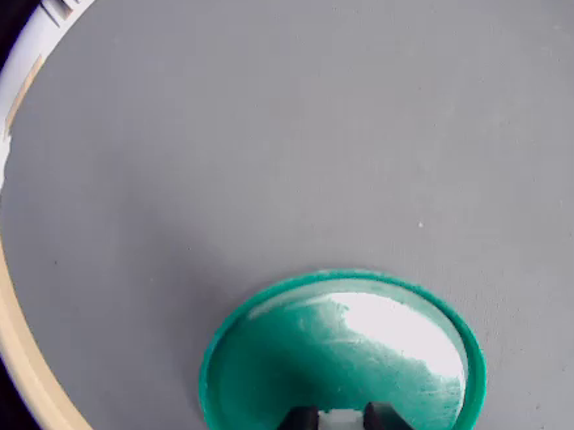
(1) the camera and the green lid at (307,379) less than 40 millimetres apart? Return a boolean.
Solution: False
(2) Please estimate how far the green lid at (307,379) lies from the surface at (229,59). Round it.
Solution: 10 centimetres
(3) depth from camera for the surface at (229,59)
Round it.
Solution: 11 centimetres
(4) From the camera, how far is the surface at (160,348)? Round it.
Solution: 10 centimetres
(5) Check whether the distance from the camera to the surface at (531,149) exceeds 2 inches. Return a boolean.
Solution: True
